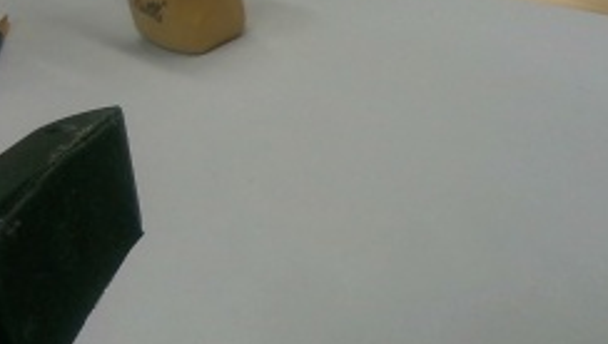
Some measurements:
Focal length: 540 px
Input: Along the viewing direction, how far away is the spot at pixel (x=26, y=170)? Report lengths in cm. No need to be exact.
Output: 7 cm.
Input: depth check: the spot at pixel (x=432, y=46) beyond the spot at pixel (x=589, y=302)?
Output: Yes.
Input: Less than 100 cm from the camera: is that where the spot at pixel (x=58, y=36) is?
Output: Yes.
